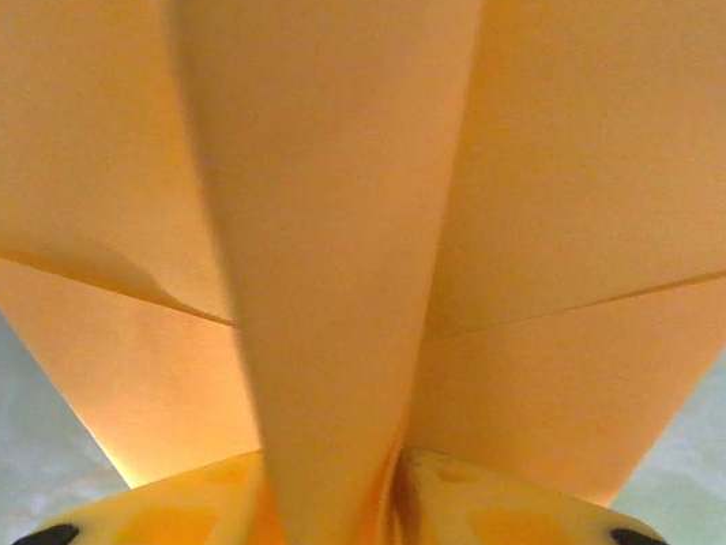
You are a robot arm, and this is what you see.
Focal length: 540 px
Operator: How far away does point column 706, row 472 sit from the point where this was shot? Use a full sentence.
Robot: The camera sees point column 706, row 472 at a depth of 0.095 m.
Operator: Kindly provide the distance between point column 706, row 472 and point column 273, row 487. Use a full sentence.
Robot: In the real scene, point column 706, row 472 and point column 273, row 487 are separated by 0.075 m, point to point.
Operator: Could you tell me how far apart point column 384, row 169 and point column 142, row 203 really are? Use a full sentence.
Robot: The distance separating point column 384, row 169 and point column 142, row 203 is roughly 0.037 m.
